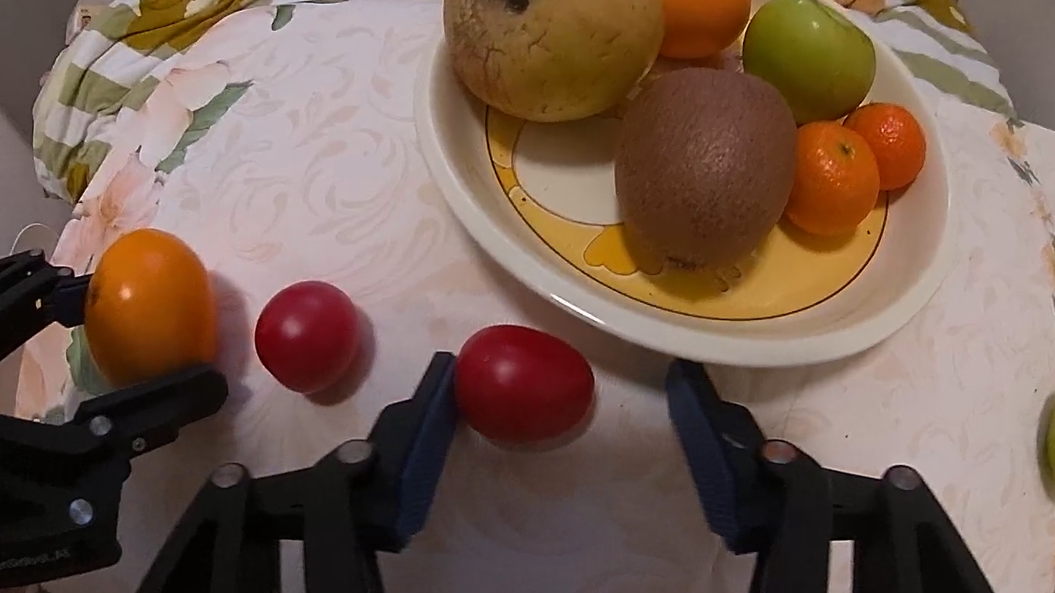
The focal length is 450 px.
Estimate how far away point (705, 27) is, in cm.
14.9
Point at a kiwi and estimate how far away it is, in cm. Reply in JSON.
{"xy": [707, 140], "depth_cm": 10.5}
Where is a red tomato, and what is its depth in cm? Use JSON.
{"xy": [523, 386], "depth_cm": 9.9}
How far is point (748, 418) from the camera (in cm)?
8.0
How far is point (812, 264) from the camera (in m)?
0.133
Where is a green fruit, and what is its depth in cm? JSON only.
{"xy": [805, 48], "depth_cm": 12.6}
